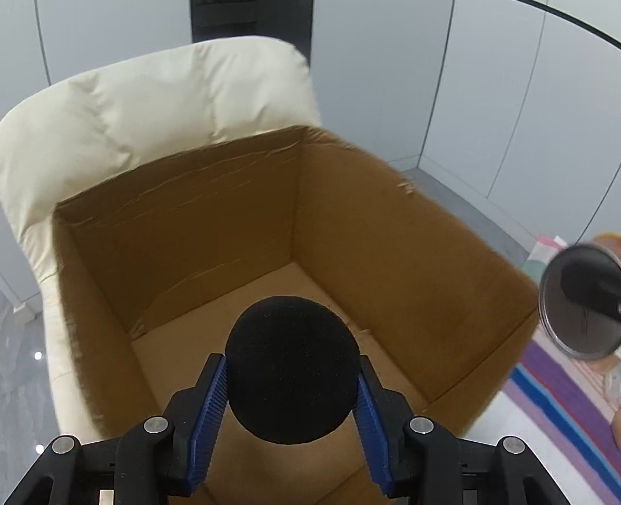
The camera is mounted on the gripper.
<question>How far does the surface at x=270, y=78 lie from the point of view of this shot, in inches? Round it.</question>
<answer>18 in</answer>
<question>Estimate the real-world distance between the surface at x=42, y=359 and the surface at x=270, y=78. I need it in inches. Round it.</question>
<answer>39 in</answer>
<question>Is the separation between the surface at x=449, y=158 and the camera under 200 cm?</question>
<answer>Yes</answer>
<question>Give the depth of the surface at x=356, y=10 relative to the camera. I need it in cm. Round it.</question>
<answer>86 cm</answer>
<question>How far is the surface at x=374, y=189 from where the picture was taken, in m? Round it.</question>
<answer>0.30 m</answer>
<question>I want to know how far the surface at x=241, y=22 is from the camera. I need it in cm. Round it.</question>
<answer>92 cm</answer>
